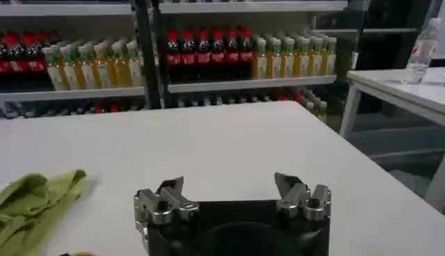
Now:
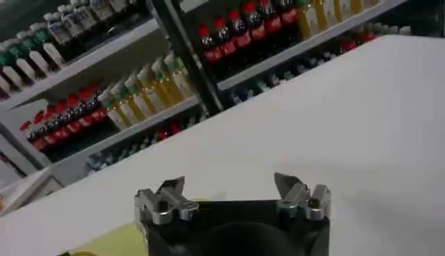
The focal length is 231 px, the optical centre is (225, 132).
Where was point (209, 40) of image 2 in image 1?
[174, 45]
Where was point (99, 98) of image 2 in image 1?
[44, 50]
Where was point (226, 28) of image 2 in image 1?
[192, 42]
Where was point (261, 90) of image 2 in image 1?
[206, 105]
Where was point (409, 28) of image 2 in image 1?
[325, 103]
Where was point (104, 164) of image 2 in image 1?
[21, 116]
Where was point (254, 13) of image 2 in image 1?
[220, 41]
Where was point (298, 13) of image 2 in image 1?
[253, 57]
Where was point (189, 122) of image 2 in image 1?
[131, 108]
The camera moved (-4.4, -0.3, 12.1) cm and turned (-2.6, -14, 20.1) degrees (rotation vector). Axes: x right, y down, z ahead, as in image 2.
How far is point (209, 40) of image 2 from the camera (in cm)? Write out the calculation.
Same point in image 1: (174, 45)
Lens distortion: small
Without the rotation = (174, 45) rotated by (2.6, 14, -20.1) degrees = (202, 49)
Disparity in y = 49 - 40 = 9 px, too small to triangulate
Depth ~ 98.9 cm
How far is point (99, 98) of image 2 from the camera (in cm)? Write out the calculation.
Same point in image 1: (44, 50)
Lens distortion: small
Without the rotation = (44, 50) rotated by (2.6, 14, -20.1) degrees = (104, 101)
Disparity in x = 104 - 99 = 5 px, too small to triangulate
Depth ~ 106.4 cm
